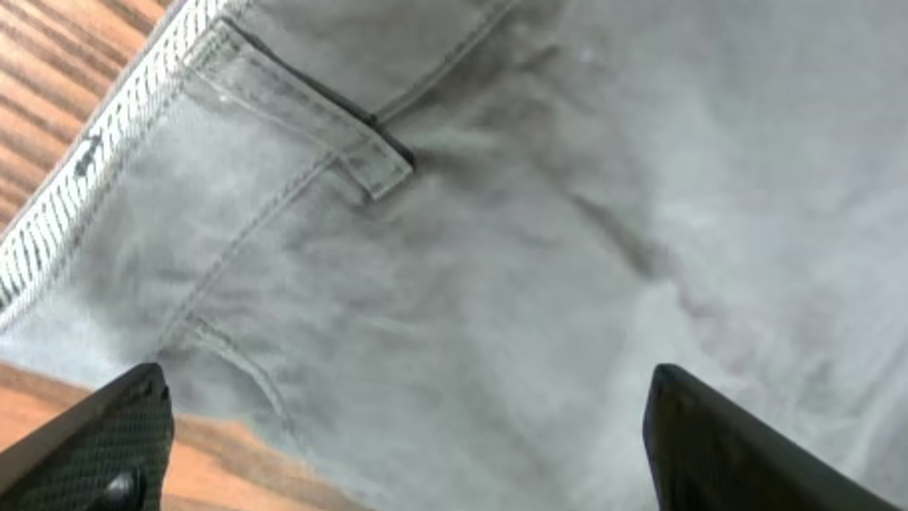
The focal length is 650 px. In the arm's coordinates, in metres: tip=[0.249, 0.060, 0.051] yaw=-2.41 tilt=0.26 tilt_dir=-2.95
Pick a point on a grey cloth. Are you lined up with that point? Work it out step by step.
Grey cloth: at (613, 106)
Where the gripper would land: (350, 165)
Offset right in the image ~ 0.065 m
Offset up in the image ~ 0.006 m
Image right, in the arm's axes = (cos(yaw), sin(yaw)) = (cos(-2.41), sin(-2.41)) = (-0.744, -0.668)
Image up, in the arm's axes = (-sin(yaw), cos(yaw)) = (0.668, -0.744)
Move = offset right * image right + offset up * image up = 0.065 * (-0.744, -0.668) + 0.006 * (0.668, -0.744) = (-0.044, -0.048) m
Target = tip + move = (0.249, 0.060) + (-0.044, -0.048) = (0.205, 0.012) m
Distance to move = sqrt((-0.044)**2 + (-0.048)**2) = 0.065 m
Lined up (within 0.02 m)? 0.065 >= 0.02, so no
